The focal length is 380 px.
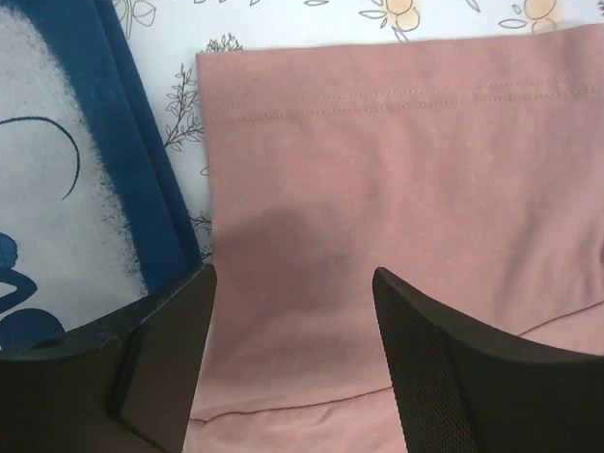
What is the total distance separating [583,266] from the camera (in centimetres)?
17.9

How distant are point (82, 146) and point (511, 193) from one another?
0.178 m

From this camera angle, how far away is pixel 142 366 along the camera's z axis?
0.081m

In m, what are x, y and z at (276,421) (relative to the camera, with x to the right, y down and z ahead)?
(-0.013, 0.099, 0.190)

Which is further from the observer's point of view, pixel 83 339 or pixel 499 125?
pixel 499 125

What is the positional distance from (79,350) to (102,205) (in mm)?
89

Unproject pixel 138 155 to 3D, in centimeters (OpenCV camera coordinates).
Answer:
(-6.3, -2.7, 14.5)

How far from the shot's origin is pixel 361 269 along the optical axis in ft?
0.574

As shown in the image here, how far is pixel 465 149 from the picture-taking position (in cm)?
16.5

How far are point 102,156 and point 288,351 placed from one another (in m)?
0.118

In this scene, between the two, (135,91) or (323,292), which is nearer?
(135,91)

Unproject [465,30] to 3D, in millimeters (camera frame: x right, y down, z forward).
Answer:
(67, -80, 155)

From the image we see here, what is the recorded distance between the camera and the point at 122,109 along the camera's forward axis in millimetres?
141

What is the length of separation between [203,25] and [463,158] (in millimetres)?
122

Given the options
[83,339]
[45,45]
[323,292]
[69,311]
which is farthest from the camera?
[323,292]

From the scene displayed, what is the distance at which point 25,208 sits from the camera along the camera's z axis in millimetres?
140

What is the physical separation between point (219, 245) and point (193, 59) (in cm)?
7.8

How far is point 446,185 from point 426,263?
37mm

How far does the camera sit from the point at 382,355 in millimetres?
185

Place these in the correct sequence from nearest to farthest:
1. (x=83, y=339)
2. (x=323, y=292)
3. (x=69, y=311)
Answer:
(x=83, y=339) < (x=69, y=311) < (x=323, y=292)

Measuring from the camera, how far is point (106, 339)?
75mm

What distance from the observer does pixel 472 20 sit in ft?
0.507

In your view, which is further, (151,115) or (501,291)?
(501,291)
